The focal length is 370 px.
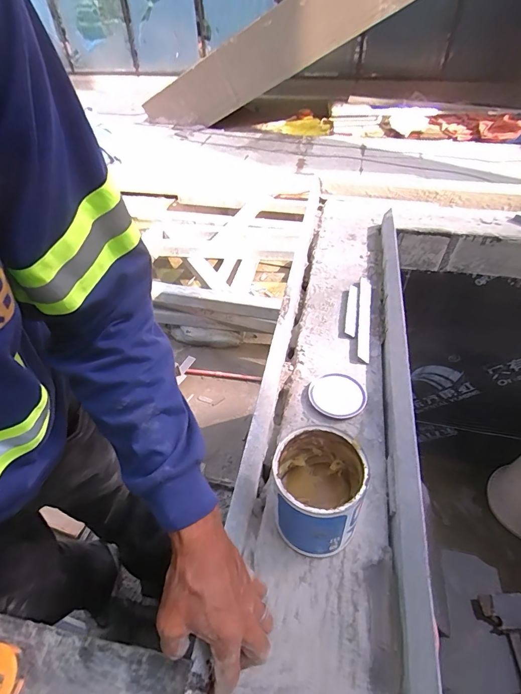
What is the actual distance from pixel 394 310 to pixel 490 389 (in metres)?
0.93

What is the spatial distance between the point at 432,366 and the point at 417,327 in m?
0.19

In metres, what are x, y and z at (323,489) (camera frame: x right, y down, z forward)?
(0.078, 0.177, 0.462)

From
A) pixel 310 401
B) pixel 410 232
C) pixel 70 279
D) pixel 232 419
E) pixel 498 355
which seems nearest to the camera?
pixel 70 279

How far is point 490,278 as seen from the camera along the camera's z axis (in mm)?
1078

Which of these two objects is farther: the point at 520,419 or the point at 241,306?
the point at 241,306

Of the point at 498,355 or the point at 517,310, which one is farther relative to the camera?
the point at 498,355

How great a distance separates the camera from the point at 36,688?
0.36m

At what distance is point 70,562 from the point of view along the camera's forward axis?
27.70 inches

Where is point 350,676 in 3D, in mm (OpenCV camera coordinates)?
(88, 324, 365)

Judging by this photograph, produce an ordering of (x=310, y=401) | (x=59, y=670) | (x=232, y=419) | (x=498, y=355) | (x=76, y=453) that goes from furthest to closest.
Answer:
(x=232, y=419), (x=498, y=355), (x=310, y=401), (x=76, y=453), (x=59, y=670)

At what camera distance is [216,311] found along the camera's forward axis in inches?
82.05

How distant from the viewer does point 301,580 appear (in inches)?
16.87

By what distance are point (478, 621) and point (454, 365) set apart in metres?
0.90

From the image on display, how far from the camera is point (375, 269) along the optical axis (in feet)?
2.88

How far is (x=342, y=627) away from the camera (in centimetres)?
39.2

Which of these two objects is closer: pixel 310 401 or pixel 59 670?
pixel 59 670

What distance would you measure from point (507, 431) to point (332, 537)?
4.884ft

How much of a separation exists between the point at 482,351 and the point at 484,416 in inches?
15.44

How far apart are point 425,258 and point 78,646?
1108 millimetres

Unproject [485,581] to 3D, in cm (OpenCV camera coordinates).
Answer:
(84.5, 88.5, 140.1)

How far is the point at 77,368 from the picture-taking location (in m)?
0.34

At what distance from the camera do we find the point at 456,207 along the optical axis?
1138mm
